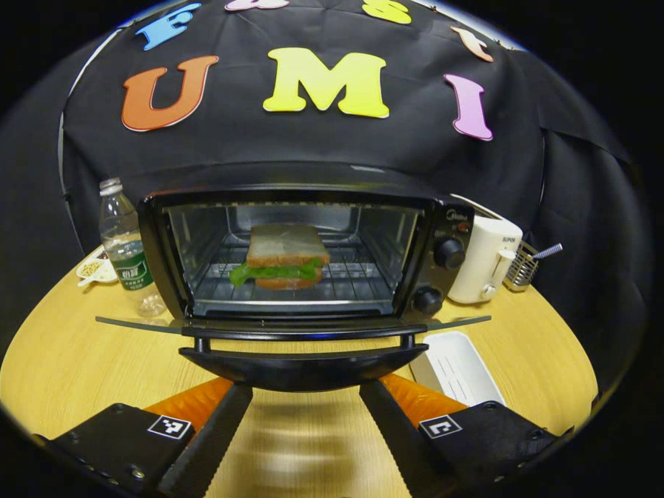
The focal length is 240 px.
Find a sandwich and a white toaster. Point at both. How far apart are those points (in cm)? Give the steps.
Sandwich: at (285, 256), depth ≈ 26.5 cm
White toaster: at (487, 256), depth ≈ 26.0 cm
Gap across the image ≈ 27.4 cm
Depth gap = 26.5 - 26.0 = 0.5 cm
Total distance = sqrt(gap across the image^2 + depth gap^2) = sqrt(27.4^2 + 0.5^2) = 27.4 cm
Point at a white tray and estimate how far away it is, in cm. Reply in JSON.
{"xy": [457, 367], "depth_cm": 22.1}
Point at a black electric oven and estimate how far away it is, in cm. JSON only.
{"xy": [438, 223], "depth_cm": 19.1}
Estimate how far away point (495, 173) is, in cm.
51.0
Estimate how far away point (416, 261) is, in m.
0.220
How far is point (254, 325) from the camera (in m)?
0.255
